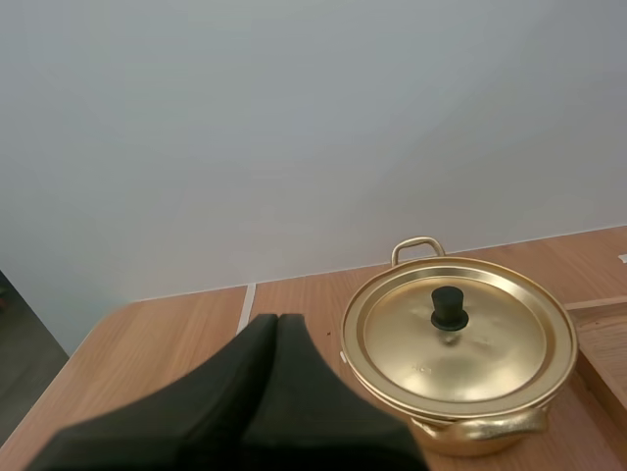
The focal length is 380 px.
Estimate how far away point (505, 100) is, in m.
0.407
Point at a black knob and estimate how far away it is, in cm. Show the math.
Pixel: (449, 316)
Endpoints: (449, 287), (449, 330)
Span in the image = 330 − 287 = 43 px
Physical span ≈ 3.2 cm
Distance from the camera = focal length × physical span / span in the image = 380 × 3.2 / 43 = 28.3 cm
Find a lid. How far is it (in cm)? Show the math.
Pixel: (452, 338)
Endpoints: (353, 299), (563, 382)
Span in the image = √((563 − 353)² + (382 − 299)²) = 226 px
Physical span ≈ 16.6 cm
Distance from the camera = focal length × physical span / span in the image = 380 × 16.6 / 226 = 27.9 cm
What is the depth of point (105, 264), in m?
0.517
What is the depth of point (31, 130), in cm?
42.2
